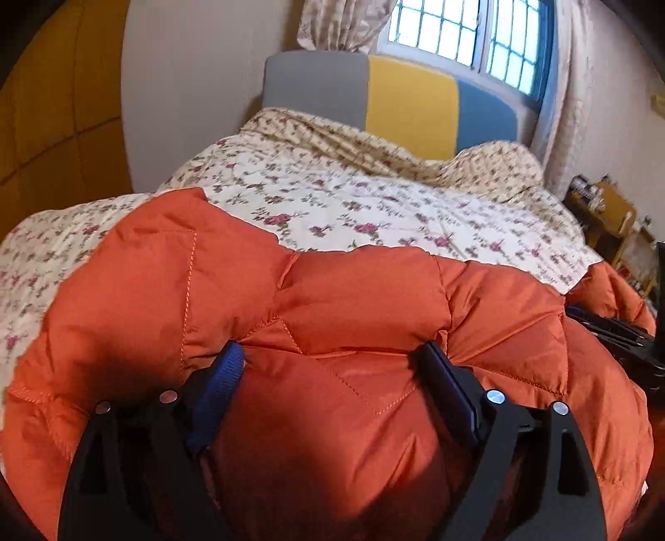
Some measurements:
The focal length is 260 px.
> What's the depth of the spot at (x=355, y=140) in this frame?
77.5 cm
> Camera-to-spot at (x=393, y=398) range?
9.0 cm
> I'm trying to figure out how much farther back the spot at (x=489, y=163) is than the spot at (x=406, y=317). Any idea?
74.3 cm
